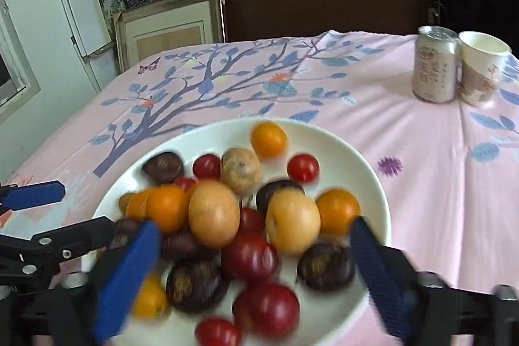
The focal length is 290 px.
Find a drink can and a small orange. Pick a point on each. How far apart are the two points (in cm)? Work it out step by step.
Drink can: pixel (435, 64), depth ≈ 30.4 cm
Small orange: pixel (269, 139), depth ≈ 28.7 cm
Gap in the image plane ≈ 23.0 cm
Depth gap = 30.4 - 28.7 = 1.7 cm
Distance = √(gap in the image plane² + depth gap²) = √(23.0² + 1.7²) = 23.1 cm
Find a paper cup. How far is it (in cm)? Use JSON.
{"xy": [481, 69], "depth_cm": 27.3}
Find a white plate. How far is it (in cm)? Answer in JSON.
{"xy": [347, 162], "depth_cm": 24.7}
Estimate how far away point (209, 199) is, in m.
0.188
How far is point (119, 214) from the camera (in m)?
0.265
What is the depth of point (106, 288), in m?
0.071
